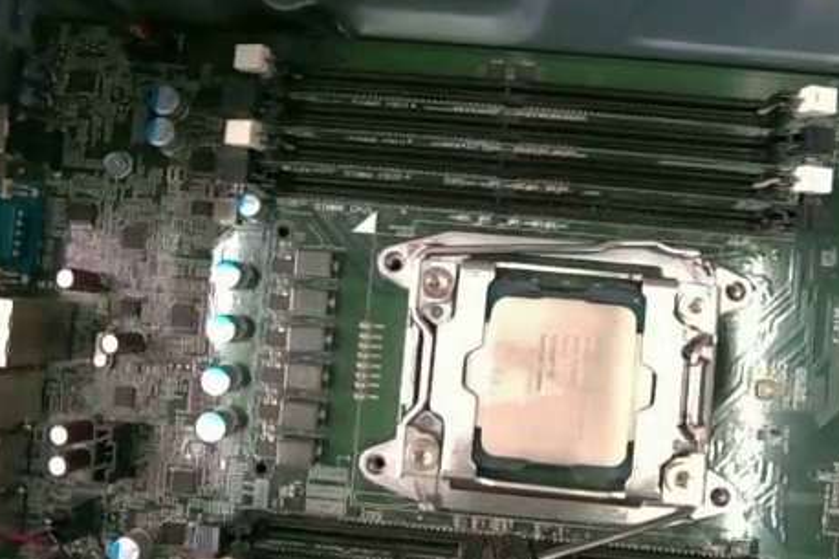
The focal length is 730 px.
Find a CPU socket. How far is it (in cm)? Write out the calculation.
Pixel: (555, 396)
Endpoints: (404, 365), (710, 391)
Size in the image = √((710 - 404)² + (391 - 365)²) = 307 px
True size ≈ 8.2 cm
Distance = focal length × true size / size in the image = 730 × 8.2 / 307 = 19.5 cm
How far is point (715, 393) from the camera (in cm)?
19.8
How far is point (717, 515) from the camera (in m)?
0.196
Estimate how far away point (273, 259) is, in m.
0.203
